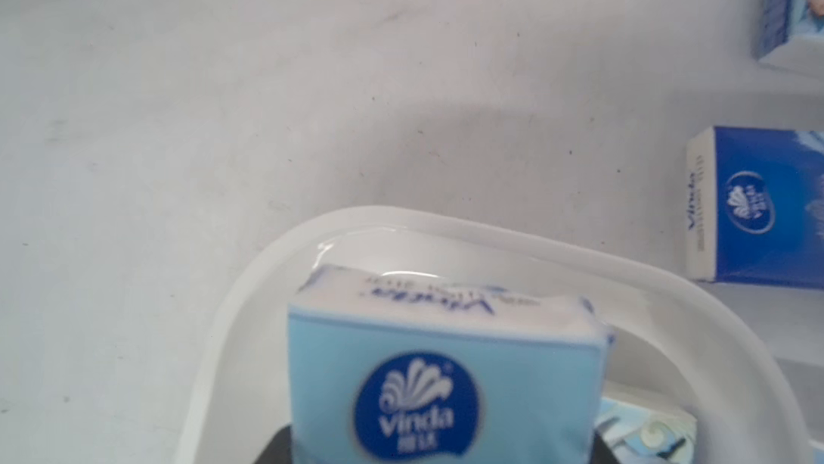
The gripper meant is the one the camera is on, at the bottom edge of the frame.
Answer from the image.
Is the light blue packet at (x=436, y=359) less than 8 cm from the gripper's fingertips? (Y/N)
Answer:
Y
